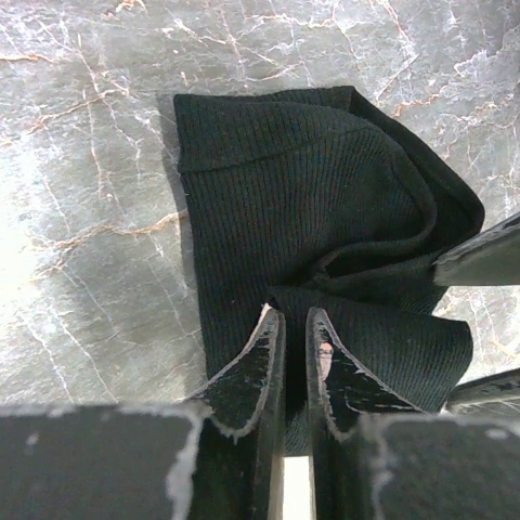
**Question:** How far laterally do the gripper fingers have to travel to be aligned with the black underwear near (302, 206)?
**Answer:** right 2 millimetres

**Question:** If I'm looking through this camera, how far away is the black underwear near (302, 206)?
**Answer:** 158 millimetres

